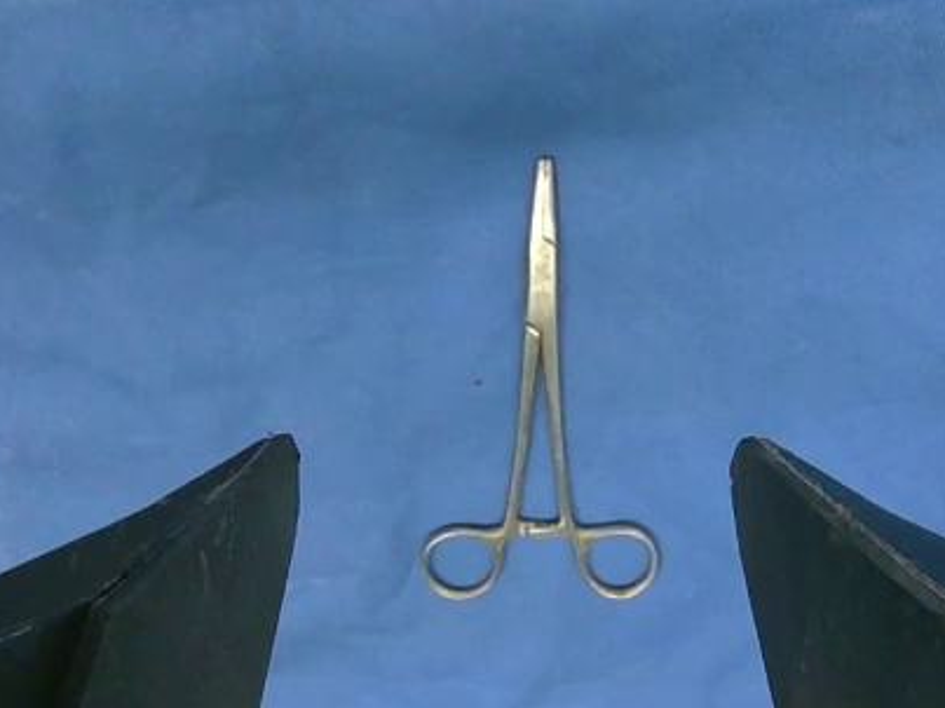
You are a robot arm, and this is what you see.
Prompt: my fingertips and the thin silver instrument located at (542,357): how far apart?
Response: Distance is 9.1 cm.

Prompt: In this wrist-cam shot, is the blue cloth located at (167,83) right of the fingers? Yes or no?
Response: No.

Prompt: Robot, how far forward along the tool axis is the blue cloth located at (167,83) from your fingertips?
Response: Approx. 8.8 cm.

